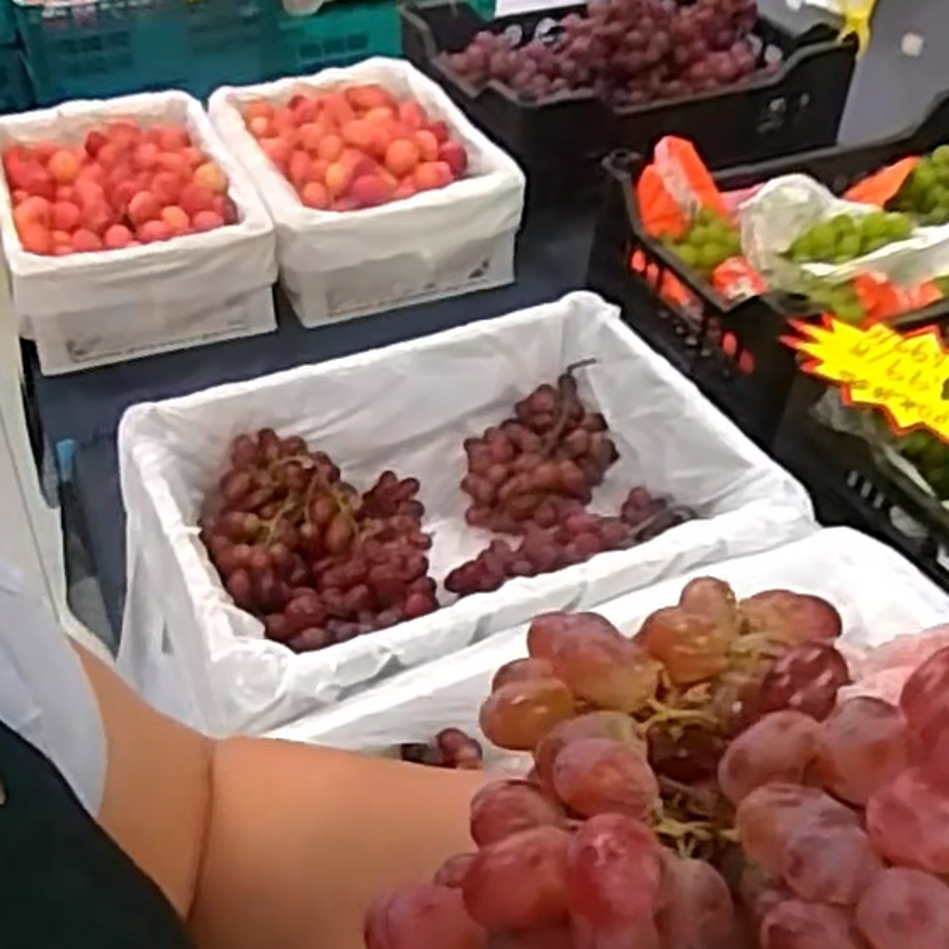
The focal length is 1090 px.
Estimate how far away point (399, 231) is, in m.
1.268
